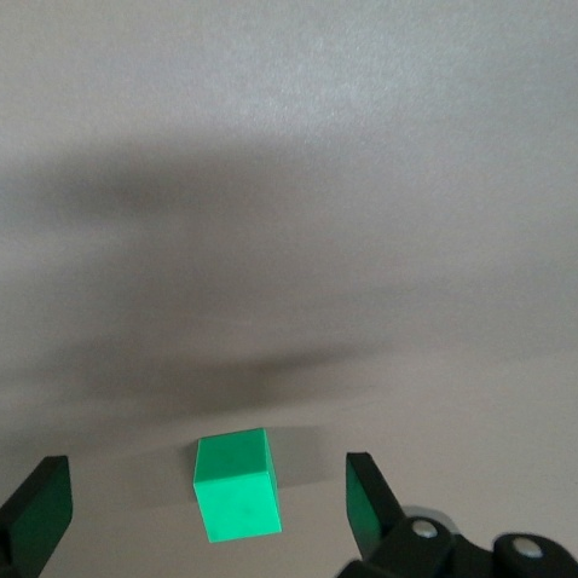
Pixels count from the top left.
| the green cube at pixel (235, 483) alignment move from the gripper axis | right: 9 mm; down: 32 mm |
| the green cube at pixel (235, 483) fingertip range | 56 mm |
